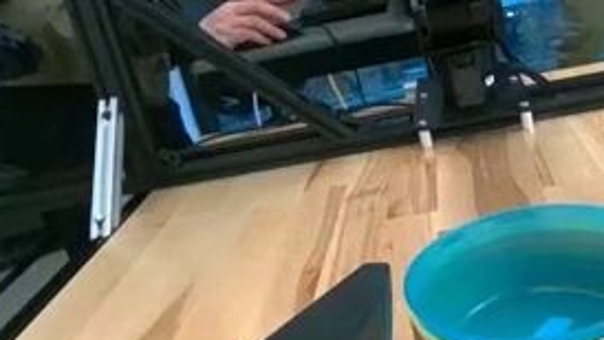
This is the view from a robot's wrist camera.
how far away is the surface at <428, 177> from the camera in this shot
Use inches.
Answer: Depth: 26.3 inches.
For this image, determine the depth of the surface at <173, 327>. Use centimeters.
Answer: Close to 52.8 centimeters.
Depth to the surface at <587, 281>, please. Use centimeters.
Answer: It's roughly 33.3 centimeters from the lens.
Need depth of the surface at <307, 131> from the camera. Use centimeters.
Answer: Roughly 84.9 centimeters.
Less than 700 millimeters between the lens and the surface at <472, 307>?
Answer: Yep
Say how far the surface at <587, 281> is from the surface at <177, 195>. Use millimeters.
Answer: I'd say 542 millimeters.
